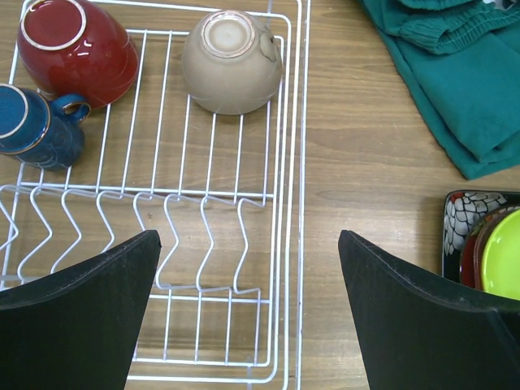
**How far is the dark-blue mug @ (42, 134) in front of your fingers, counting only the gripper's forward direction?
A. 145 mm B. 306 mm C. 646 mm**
A

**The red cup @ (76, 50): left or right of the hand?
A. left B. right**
A

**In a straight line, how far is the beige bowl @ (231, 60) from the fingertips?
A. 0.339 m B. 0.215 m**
B

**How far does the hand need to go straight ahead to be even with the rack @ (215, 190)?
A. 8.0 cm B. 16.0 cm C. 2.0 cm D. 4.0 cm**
B

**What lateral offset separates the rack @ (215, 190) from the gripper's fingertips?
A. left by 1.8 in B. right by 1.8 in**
A

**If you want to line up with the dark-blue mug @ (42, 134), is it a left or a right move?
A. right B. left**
B

